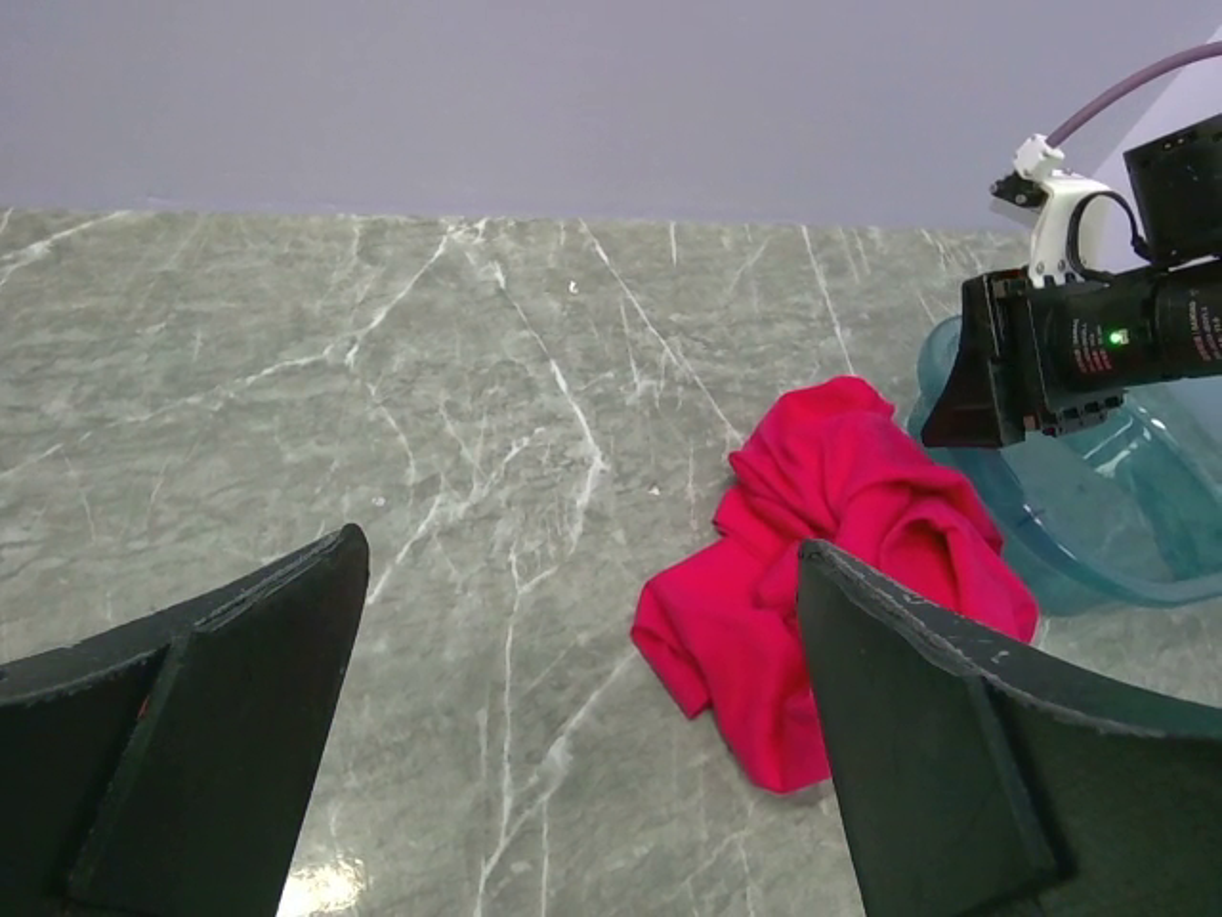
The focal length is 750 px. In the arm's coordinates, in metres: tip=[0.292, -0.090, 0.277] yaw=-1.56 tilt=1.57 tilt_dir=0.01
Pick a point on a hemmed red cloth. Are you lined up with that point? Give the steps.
Hemmed red cloth: pixel (829, 469)
Going straight down, the gripper lands at: (453, 850)
Offset right in the image ≈ 0.186 m
Offset up in the image ≈ 0.203 m
Image right, in the arm's axes = (cos(yaw), sin(yaw)) = (cos(-1.56), sin(-1.56)) = (0.011, -1.000)
Image up, in the arm's axes = (-sin(yaw), cos(yaw)) = (1.000, 0.011)
Move = offset right · image right + offset up · image up = 0.186 · (0.011, -1.000) + 0.203 · (1.000, 0.011) = (0.205, -0.184) m
Goal = tip + move = (0.292, -0.090) + (0.205, -0.184) = (0.497, -0.274) m
Distance to move = √(0.205² + (-0.184)²) = 0.275 m
Lined up (within 0.02 m)? 0.275 ≥ 0.02, so no
